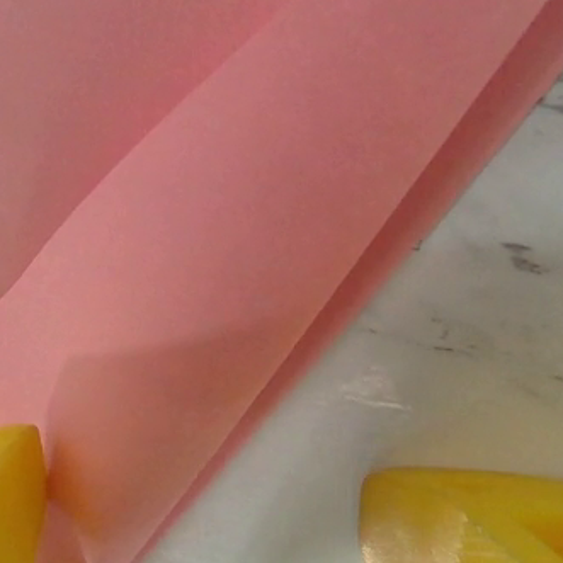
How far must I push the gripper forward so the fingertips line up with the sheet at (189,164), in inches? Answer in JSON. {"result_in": 0.3}
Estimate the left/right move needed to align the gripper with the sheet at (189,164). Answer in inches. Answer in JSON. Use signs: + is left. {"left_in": 0.2}
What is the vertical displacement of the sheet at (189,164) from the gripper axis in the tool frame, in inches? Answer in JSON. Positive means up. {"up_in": 1.7}
